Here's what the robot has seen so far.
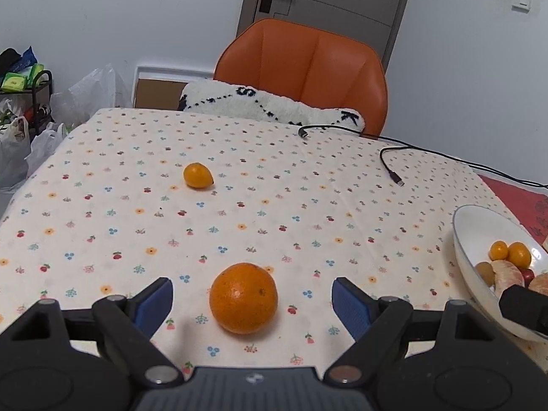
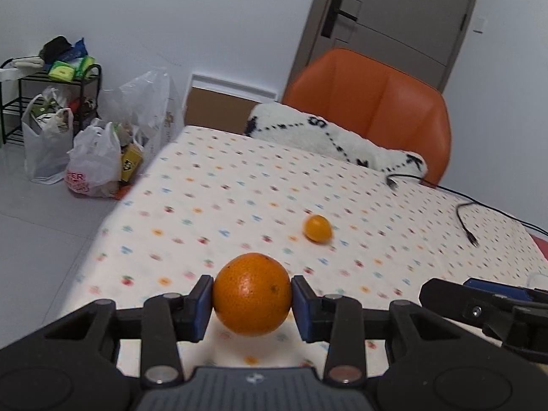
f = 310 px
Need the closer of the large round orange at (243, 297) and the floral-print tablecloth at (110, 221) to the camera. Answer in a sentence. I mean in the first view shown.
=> The large round orange is closest.
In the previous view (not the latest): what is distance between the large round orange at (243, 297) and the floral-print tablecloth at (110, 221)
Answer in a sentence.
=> That's roughly 5.4 inches.
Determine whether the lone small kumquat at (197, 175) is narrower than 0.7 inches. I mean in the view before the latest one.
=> Nope.
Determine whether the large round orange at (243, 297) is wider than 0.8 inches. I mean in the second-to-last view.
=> Yep.
